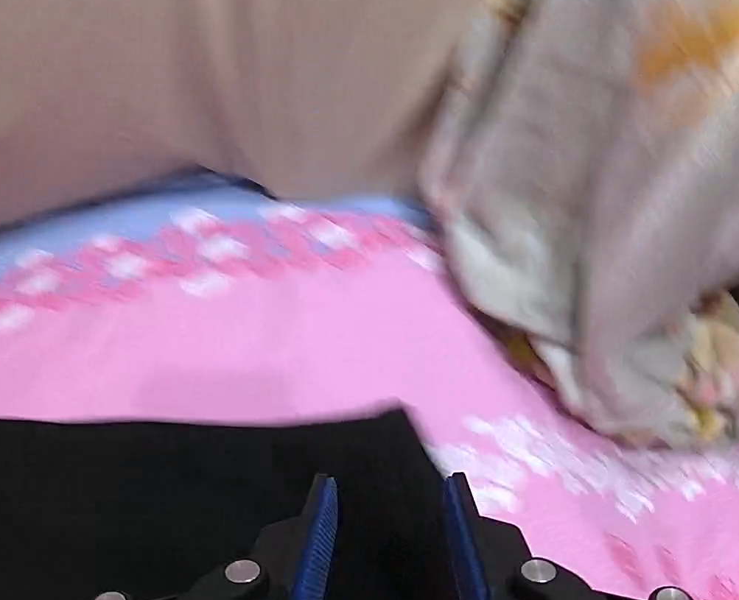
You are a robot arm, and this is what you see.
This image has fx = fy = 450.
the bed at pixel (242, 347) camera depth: 0.294 m
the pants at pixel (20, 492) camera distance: 0.184 m
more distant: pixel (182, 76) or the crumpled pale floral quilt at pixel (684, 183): Pixel (182, 76)
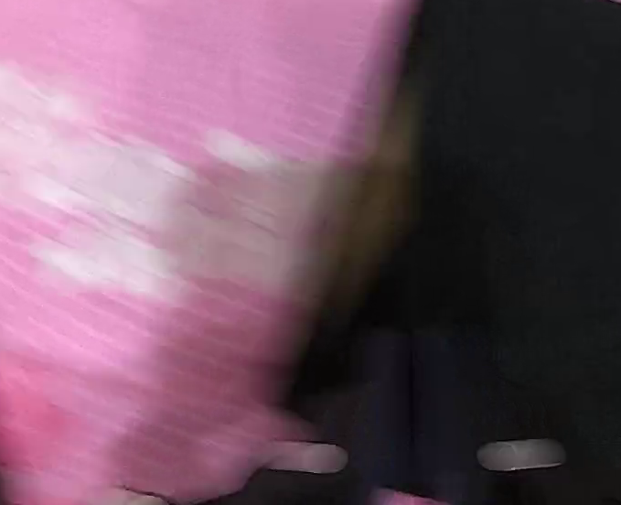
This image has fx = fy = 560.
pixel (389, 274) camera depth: 0.152 m
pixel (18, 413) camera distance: 0.165 m
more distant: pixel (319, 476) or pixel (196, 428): Pixel (196, 428)
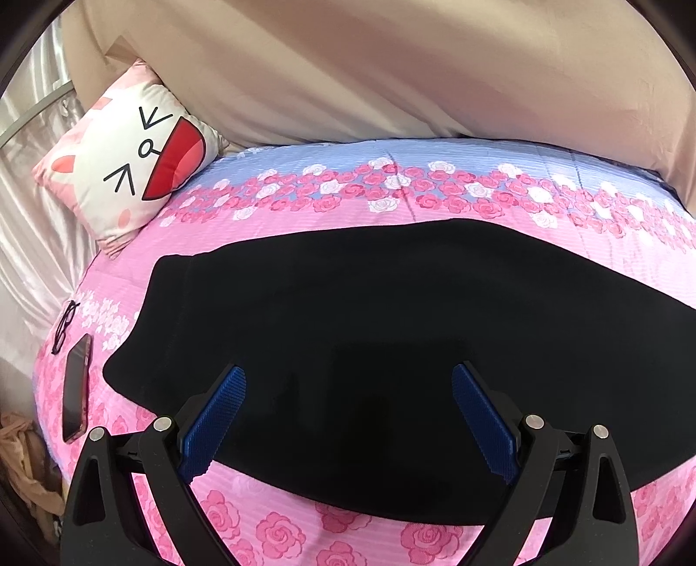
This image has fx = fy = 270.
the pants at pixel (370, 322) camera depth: 0.185 m
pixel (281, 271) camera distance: 0.220 m
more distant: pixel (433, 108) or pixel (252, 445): Pixel (433, 108)
